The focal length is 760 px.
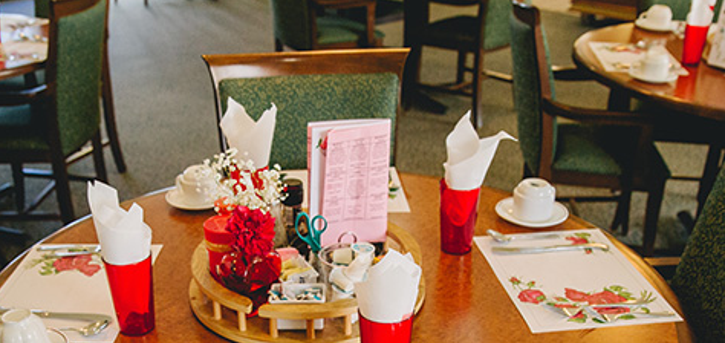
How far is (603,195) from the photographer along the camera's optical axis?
3252mm

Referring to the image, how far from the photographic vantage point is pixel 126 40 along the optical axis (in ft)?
18.2

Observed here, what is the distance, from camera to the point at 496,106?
4248 mm

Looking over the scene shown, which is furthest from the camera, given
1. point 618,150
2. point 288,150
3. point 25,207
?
point 25,207

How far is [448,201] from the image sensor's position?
1392 mm

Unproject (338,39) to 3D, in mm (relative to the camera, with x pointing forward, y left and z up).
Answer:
(3793, 122, 653)

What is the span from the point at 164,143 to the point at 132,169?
33cm

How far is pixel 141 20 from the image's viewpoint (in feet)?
20.0

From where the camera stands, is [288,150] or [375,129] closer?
[375,129]

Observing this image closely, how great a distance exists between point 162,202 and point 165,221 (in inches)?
3.8

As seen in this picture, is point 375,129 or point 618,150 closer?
point 375,129

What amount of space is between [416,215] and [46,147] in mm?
1589

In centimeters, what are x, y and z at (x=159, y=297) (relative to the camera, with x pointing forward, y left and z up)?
(128, 35, -22)

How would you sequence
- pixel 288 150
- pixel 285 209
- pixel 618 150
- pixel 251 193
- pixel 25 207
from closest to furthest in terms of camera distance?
pixel 251 193
pixel 285 209
pixel 288 150
pixel 618 150
pixel 25 207

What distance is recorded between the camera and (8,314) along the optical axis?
43.3 inches

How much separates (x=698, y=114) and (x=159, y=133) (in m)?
2.59

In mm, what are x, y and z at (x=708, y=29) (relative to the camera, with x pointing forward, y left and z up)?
(2754, -1199, 490)

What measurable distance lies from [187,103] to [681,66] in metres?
2.68

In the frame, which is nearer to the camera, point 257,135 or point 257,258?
point 257,258

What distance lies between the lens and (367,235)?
1339mm

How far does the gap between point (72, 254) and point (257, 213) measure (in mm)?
482

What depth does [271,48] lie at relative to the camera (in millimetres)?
5320

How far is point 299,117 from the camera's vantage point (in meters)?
1.88
